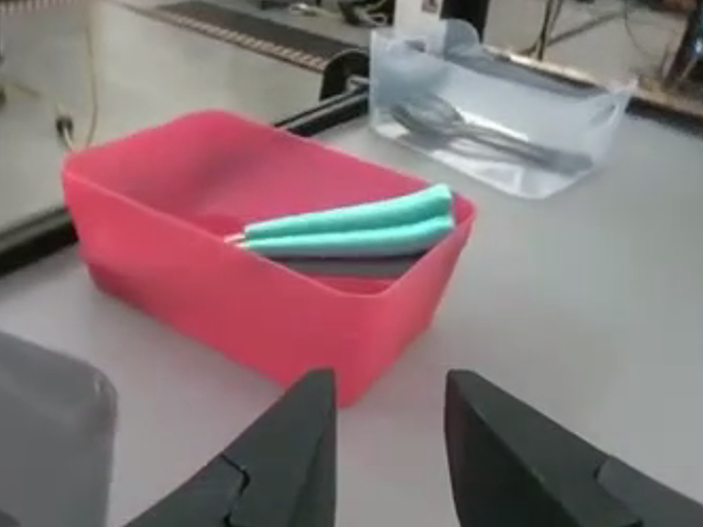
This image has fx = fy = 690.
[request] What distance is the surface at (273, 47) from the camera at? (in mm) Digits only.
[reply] 3906
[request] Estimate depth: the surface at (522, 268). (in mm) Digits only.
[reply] 440
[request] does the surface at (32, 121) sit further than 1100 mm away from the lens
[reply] Yes.
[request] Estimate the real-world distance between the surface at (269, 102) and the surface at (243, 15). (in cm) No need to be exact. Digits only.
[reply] 148
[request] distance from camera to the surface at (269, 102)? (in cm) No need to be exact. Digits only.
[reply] 318
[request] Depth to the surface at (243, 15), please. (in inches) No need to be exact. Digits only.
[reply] 172
